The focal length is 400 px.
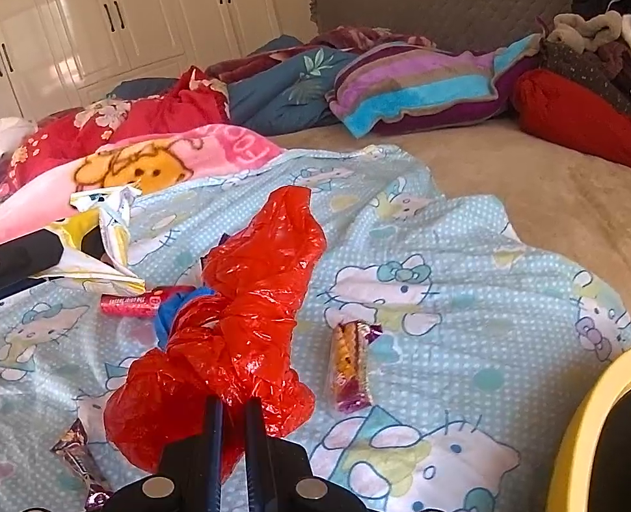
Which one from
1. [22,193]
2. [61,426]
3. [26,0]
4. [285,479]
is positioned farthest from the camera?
[26,0]

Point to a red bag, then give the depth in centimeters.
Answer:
(237, 325), 13.3 centimeters

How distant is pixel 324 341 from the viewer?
28.6 centimetres

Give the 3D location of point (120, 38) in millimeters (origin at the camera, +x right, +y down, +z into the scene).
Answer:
(-1203, -1533, 2171)

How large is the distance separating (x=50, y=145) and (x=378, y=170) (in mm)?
694

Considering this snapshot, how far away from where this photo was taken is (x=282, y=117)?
892mm

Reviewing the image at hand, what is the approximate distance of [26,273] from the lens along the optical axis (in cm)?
14.1

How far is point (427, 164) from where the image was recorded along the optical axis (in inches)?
24.17

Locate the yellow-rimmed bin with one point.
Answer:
(581, 423)

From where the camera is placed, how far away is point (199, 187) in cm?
58.6

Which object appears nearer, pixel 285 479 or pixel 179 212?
pixel 285 479

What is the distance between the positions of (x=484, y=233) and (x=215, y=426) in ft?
1.14

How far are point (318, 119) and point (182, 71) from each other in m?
2.10

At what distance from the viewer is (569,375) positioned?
0.23 metres

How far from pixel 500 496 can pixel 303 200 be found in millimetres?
199

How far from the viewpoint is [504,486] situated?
0.608 feet

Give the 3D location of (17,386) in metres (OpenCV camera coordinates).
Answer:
(-0.269, 0.114, 0.276)

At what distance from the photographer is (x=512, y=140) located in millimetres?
693
